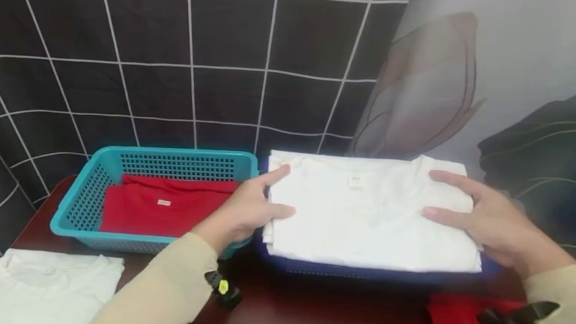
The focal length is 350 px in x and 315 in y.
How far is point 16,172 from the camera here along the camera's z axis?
61.4 cm

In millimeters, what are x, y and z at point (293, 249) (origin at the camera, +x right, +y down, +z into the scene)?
(8, 132, 477)

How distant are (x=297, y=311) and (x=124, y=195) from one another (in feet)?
1.368

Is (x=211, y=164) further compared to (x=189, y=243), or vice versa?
(x=211, y=164)

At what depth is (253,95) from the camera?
0.623 m

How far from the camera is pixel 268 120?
2.165 feet

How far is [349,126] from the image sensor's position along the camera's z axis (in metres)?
0.677

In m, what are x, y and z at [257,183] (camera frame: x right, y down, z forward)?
(-0.043, 0.034, 0.496)

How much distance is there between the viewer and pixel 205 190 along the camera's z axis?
736 millimetres

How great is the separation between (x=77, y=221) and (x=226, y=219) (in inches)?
13.19

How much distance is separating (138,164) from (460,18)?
619 millimetres

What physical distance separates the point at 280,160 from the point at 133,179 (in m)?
0.367

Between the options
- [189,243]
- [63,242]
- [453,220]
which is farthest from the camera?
[63,242]

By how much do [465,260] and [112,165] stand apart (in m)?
0.635

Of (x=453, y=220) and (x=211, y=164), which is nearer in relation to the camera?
(x=453, y=220)

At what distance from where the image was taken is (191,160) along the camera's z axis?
72.1 cm

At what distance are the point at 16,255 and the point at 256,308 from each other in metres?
0.444

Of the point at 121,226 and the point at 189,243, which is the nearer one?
the point at 189,243

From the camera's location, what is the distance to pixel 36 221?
61.2cm

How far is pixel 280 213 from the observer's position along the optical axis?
0.498 metres

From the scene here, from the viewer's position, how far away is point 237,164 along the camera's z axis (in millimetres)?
710

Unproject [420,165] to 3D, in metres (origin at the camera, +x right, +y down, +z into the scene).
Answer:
(0.193, 0.007, 0.575)

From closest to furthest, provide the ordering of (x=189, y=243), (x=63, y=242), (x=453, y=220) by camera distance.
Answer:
(x=189, y=243) < (x=453, y=220) < (x=63, y=242)
